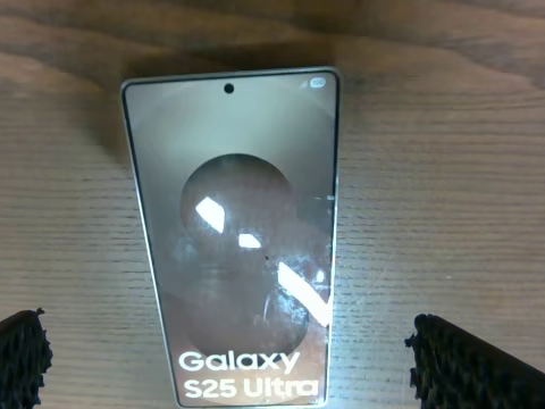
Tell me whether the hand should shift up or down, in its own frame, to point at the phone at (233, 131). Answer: up
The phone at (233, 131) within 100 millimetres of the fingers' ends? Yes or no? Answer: yes
